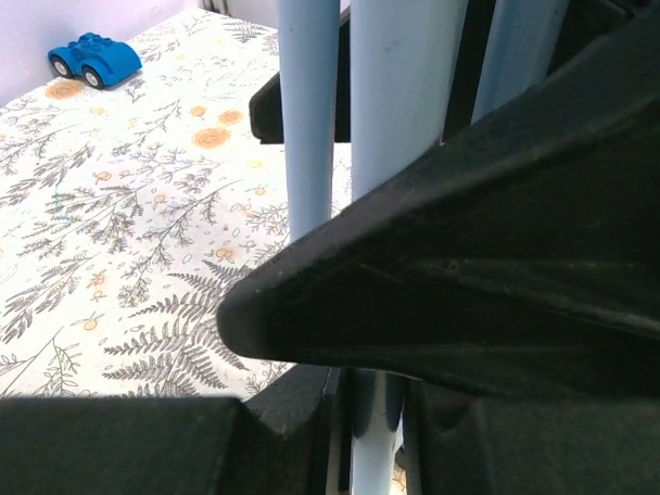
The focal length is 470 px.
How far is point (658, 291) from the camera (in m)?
0.068
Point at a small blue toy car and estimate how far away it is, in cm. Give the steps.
Position in the image: (97, 60)
Edges: (63, 76), (128, 45)
Span in the image = √((128 − 63)² + (76 − 45)²) = 72 px
Real span ≈ 8.5 cm
Distance from the camera = focal length × real span / span in the image = 470 × 8.5 / 72 = 55.5 cm
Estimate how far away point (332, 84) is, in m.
0.107
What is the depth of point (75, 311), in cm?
34.0
